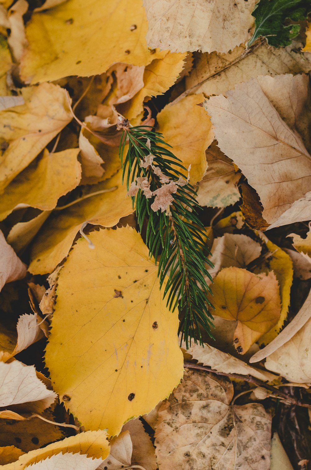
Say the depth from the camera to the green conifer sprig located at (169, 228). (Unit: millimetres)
180
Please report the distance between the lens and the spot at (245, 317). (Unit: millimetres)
217
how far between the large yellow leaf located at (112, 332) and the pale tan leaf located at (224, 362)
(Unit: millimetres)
54
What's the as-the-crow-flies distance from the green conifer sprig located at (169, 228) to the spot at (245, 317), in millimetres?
67
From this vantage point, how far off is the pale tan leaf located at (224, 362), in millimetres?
214
